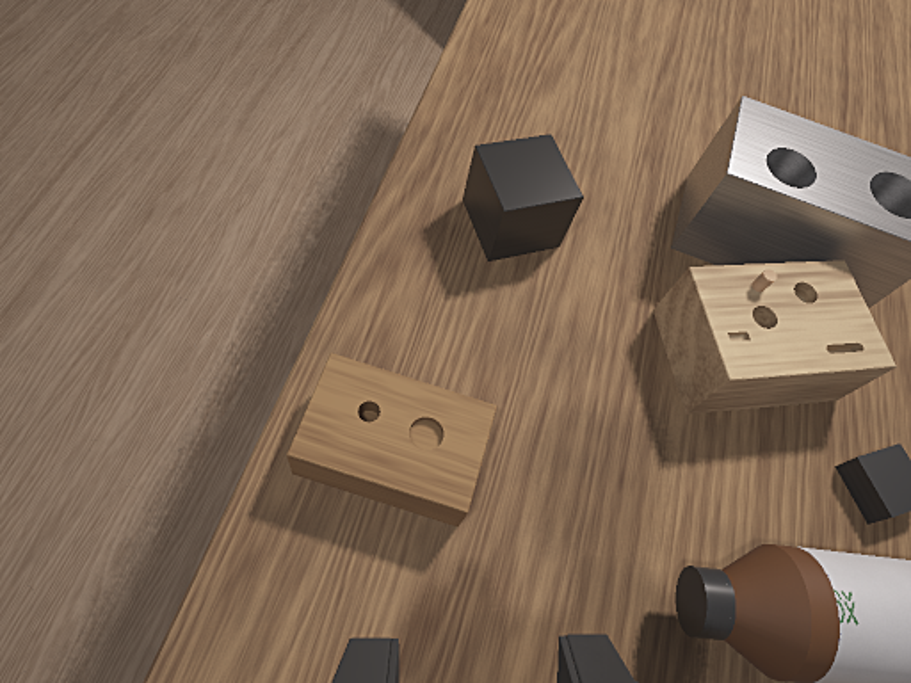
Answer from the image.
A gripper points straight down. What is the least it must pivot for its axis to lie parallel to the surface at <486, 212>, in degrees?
0°
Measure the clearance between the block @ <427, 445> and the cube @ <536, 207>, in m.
0.103 metres
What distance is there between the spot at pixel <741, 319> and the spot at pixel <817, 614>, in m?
0.145 metres
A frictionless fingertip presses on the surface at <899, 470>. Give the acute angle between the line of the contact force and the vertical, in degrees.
0°
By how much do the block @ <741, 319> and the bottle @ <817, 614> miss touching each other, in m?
0.077 metres
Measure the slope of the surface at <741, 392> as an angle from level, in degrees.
90°
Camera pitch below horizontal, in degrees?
62°
